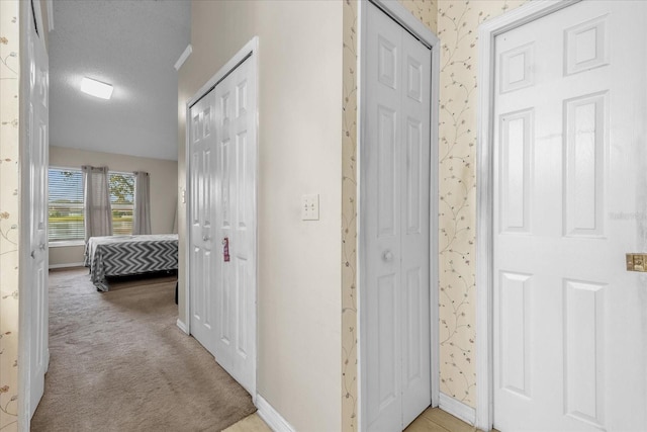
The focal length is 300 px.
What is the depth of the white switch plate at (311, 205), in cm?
130.4
